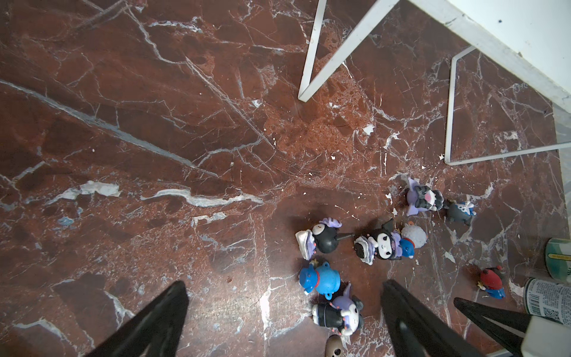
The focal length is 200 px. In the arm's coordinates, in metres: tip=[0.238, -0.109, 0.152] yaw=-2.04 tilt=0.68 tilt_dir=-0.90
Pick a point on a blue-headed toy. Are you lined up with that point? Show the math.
Blue-headed toy: at (320, 278)
Where the gripper would land if lowered straight down: (241, 243)
Offset right in the picture ≈ 0.087 m
Offset up in the picture ≈ -0.038 m
Picture right, in the arm's axes = (cos(yaw), sin(yaw)) = (cos(-2.04), sin(-2.04)) = (-0.452, -0.892)
Picture up, in the arm's axes = (-sin(yaw), cos(yaw)) = (0.892, -0.452)
Move = offset right × picture right + offset up × picture up = 0.087 × (-0.452, -0.892) + (-0.038) × (0.892, -0.452) = (-0.073, -0.060) m
Goal = tip + move = (0.238, -0.109) + (-0.073, -0.060) = (0.165, -0.169) m
Length of the move = √((-0.073)² + (-0.060)²) = 0.094 m
Lined up (within 0.02 m)? 0.094 ≥ 0.02, so no
